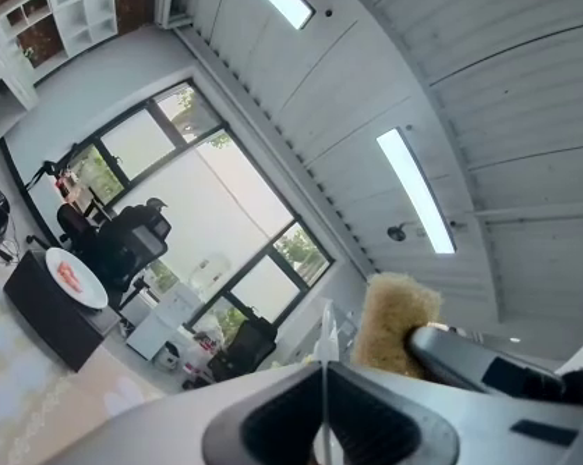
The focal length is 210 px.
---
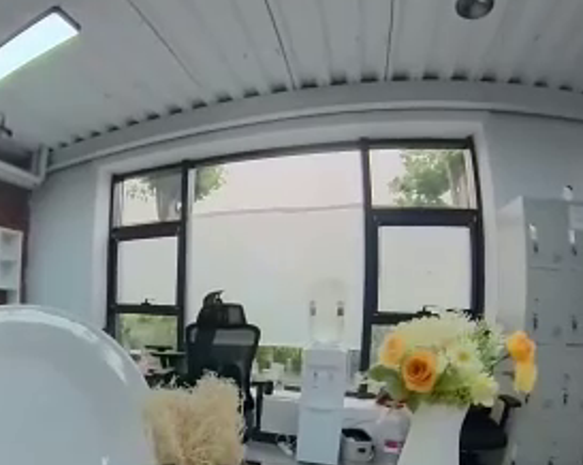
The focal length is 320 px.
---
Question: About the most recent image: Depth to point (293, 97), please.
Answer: About 8.9 ft

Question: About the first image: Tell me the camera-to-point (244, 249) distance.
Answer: About 9.1 ft

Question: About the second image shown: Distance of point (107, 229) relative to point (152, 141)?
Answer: About 3.5 ft

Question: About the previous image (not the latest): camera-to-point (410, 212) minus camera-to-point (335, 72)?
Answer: About 1.3 ft

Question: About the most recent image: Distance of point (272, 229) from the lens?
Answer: About 9.6 ft

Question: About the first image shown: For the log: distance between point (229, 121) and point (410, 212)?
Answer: About 8.5 ft

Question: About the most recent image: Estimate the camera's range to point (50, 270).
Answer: About 9.5 ft

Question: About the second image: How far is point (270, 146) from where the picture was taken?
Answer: About 9.9 ft

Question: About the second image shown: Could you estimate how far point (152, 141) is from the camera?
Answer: About 9.6 ft

